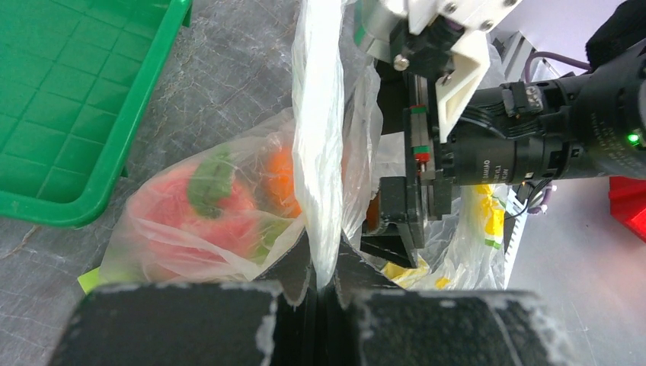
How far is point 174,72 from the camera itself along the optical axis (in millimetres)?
281

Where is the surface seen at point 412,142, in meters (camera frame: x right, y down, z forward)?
(0.039, -0.020, 0.155)

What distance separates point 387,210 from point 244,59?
0.237 meters

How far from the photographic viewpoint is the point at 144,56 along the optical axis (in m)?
0.270

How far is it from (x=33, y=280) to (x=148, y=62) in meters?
0.151

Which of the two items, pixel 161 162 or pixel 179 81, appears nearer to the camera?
pixel 161 162

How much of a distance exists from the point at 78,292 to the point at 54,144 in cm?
10.2

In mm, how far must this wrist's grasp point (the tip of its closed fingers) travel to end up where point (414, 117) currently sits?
68

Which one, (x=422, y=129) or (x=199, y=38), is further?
(x=199, y=38)

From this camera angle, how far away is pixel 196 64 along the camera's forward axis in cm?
29.4

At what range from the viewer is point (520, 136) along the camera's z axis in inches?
6.55

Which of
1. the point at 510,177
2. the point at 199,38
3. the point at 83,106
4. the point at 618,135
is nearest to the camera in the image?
the point at 618,135

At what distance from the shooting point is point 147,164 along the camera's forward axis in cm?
24.8

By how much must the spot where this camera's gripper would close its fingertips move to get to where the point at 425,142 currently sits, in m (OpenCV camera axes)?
(0.047, -0.038, 0.005)

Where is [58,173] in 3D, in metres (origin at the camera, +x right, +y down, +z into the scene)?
(-0.182, -0.007, 0.219)

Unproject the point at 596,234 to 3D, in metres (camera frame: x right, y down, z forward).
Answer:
(0.401, 0.075, 0.489)

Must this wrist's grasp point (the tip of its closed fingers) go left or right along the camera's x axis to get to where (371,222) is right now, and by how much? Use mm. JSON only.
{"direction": "right", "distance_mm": 25}

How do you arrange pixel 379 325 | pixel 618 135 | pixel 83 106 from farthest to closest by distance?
1. pixel 83 106
2. pixel 618 135
3. pixel 379 325

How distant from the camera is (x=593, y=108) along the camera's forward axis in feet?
0.465

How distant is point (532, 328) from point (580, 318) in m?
0.508

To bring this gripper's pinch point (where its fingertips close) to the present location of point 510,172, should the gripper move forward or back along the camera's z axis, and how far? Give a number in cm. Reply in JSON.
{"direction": "forward", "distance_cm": 2.6}

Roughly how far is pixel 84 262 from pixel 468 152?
9.60 inches

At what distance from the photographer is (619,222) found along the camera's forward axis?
52.7cm

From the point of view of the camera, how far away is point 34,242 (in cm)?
20.4

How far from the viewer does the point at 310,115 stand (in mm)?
88

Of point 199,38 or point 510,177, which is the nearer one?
point 510,177

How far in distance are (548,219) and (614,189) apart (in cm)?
19.6
